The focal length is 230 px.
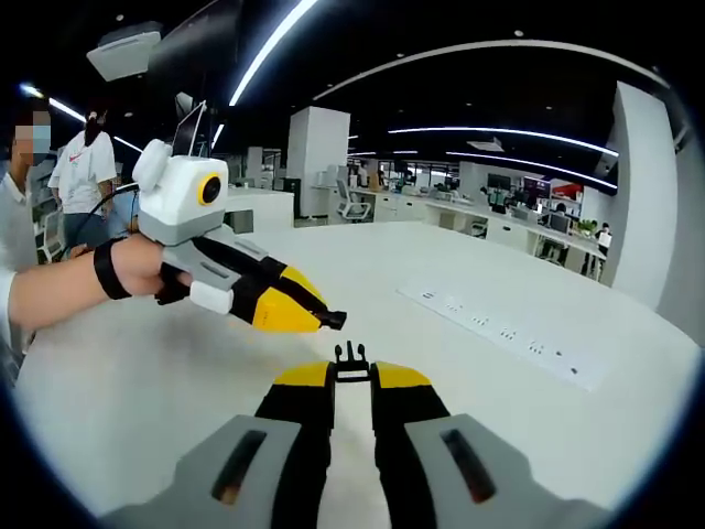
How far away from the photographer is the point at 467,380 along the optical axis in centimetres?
16.5

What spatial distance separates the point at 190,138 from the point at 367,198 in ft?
9.90

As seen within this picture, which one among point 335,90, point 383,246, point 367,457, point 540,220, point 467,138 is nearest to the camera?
point 367,457

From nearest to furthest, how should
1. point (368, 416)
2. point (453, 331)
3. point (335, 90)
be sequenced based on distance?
point (368, 416), point (453, 331), point (335, 90)

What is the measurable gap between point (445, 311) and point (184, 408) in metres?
0.30

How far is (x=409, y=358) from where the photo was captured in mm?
195

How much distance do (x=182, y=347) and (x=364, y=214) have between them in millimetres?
3142

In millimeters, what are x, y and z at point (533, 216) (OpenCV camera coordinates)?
(2712, -669, 2634)

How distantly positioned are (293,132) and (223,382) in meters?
5.54

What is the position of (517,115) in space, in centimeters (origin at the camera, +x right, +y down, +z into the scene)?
(272.8, -241.9, 251.3)

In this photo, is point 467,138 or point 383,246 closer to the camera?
point 383,246

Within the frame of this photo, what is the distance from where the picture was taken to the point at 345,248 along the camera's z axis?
19.85 inches

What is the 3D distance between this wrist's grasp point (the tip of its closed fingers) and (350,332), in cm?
10.5

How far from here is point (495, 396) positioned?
0.14 m

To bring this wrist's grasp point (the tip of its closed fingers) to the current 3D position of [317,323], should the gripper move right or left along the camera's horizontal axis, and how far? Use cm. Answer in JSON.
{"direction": "left", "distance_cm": 3.7}

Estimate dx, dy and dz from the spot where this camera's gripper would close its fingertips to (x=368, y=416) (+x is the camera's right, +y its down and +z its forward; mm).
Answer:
(0, 53, 8)

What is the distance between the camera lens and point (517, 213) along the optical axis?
8.870 ft

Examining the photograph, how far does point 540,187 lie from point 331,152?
4.27m

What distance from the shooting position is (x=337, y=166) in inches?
147.63

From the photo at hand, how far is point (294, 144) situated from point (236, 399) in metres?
5.37

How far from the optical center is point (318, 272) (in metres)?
0.37

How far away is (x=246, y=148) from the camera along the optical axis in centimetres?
477.7

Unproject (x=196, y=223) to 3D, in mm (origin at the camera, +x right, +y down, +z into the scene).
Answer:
(-127, -31, 156)

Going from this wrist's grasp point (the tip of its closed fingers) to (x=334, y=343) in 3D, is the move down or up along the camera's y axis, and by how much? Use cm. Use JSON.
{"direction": "down", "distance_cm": 2.3}

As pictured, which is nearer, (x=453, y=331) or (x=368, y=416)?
(x=368, y=416)

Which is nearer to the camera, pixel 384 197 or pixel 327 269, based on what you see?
pixel 327 269

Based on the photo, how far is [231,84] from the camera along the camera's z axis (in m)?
2.71
